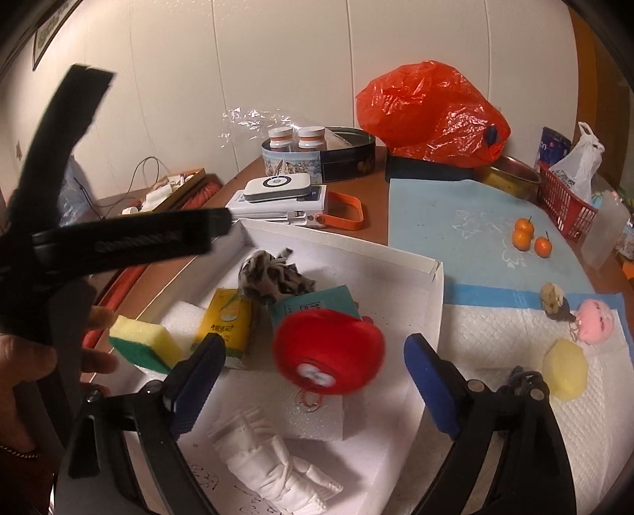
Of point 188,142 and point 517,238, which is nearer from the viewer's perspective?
point 517,238

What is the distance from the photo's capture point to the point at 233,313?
0.203 metres

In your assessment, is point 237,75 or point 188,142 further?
point 188,142

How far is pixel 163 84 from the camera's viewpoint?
0.548 meters

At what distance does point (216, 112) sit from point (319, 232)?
665mm

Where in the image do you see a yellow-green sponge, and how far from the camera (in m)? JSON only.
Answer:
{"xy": [145, 341], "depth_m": 0.148}

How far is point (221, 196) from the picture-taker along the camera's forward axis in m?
0.453

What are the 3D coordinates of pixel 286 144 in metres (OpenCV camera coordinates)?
(-0.059, -0.253, 0.454)

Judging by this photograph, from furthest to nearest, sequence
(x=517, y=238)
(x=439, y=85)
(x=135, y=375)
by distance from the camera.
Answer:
(x=439, y=85) > (x=517, y=238) > (x=135, y=375)

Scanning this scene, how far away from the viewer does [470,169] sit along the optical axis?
0.372 m

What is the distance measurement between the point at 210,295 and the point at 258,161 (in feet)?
1.495

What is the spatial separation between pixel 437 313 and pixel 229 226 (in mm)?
170

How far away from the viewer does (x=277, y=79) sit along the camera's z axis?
534 millimetres

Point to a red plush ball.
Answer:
(328, 351)

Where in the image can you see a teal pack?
(317, 305)

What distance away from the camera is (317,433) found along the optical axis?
0.141m

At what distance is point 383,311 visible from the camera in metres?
0.231

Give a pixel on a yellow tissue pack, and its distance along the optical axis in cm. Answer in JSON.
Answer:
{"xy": [226, 323], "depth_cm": 19.7}

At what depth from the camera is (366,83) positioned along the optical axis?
19.91 inches

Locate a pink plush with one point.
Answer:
[594, 321]

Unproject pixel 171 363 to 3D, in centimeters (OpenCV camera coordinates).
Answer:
(-11.9, 7.9, 16.5)

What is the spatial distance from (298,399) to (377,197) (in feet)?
1.146

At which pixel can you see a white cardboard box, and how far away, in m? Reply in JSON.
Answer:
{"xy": [437, 277], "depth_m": 0.210}
